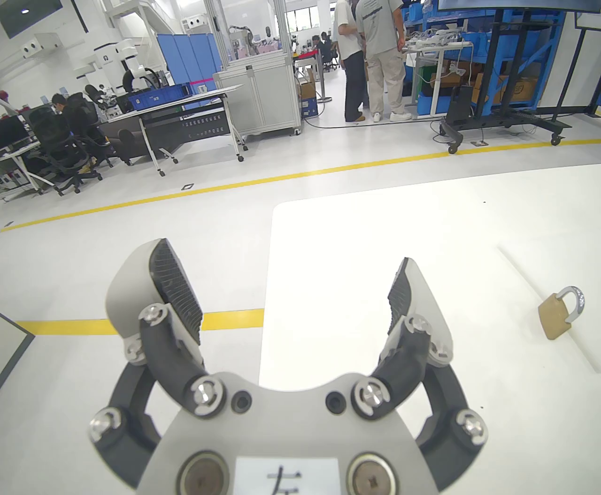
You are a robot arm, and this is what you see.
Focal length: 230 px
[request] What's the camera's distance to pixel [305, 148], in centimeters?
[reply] Close to 269.4 centimeters.
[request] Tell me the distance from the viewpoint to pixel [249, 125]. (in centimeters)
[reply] 309.7 centimeters or so.
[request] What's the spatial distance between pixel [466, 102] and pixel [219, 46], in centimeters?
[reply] That's roughly 278.2 centimeters.
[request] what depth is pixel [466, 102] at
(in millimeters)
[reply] 1950 millimeters, roughly.
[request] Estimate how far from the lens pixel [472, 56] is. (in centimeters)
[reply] About 228.8 centimeters.
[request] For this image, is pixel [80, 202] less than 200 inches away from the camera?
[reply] yes
